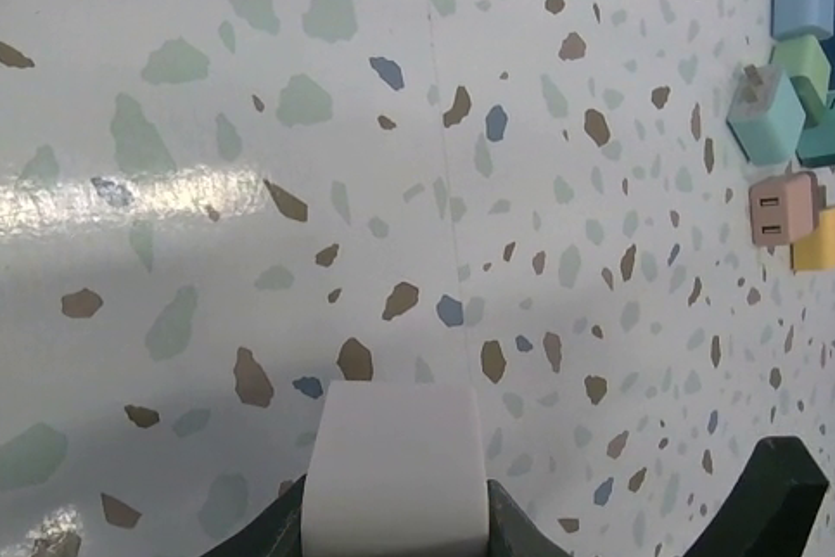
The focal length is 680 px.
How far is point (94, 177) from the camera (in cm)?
18.1
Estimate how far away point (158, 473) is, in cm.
19.9
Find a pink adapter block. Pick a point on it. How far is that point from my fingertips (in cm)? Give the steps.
Where the fingertips would meet: pixel (402, 489), depth ≈ 14.8 cm
Pink adapter block: pixel (787, 203), depth ≈ 42.5 cm
Ahead = object depth − fingertip depth = 42.5 − 14.8 = 27.7 cm
Right of the fingertips ≈ 22.9 cm
Down from the fingertips ≈ -13.5 cm
Distance = √(ahead² + right² + down²) = √(27.7² + 22.9² + (-13.5)²) = 38.4 cm
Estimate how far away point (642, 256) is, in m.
0.361
